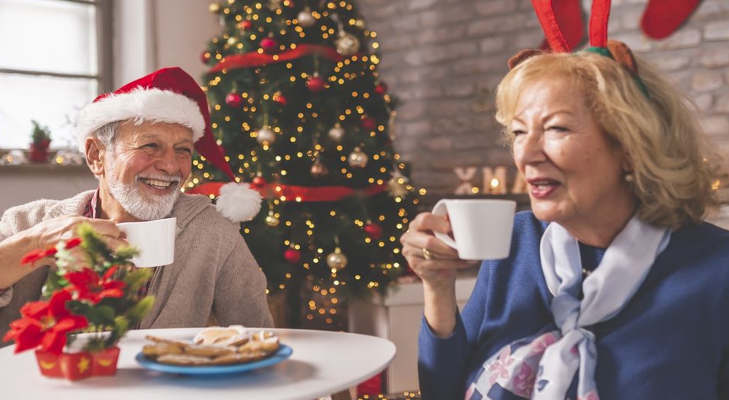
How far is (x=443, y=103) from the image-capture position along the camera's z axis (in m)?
4.32

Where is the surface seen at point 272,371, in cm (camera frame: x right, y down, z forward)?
(-13, 25, 110)

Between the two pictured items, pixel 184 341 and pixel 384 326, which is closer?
pixel 184 341

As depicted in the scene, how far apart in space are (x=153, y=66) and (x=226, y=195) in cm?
224

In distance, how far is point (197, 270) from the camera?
1.76m

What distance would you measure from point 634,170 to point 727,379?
345mm

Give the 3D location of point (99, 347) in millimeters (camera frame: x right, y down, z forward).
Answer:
(-376, 209, 1081)

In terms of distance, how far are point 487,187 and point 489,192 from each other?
0.04 meters

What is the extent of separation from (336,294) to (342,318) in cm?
32

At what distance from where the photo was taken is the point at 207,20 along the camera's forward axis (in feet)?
14.0

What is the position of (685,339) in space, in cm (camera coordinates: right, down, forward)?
(48, 21, 116)

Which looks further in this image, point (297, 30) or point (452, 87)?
point (452, 87)

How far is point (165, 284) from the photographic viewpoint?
172cm

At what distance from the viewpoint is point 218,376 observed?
1.07 m

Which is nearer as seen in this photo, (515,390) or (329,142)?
(515,390)

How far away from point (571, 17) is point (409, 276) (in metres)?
1.51

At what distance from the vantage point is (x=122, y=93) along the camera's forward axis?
1866mm

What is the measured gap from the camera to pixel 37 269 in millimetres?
1613

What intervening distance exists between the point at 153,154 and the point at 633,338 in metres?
1.13

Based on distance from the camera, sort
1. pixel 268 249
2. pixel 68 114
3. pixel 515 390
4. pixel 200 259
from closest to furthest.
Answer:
1. pixel 515 390
2. pixel 200 259
3. pixel 268 249
4. pixel 68 114

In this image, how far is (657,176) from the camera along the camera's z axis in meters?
1.23

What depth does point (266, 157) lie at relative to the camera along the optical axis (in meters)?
3.34

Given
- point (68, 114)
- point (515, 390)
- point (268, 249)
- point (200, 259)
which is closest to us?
point (515, 390)
